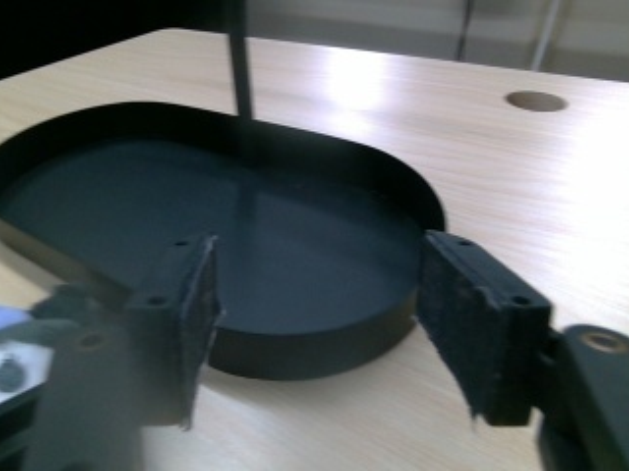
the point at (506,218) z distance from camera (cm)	25.7
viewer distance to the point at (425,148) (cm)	32.8
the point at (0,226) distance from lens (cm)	21.9
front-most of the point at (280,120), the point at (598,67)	point at (280,120)
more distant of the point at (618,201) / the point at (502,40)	point at (502,40)
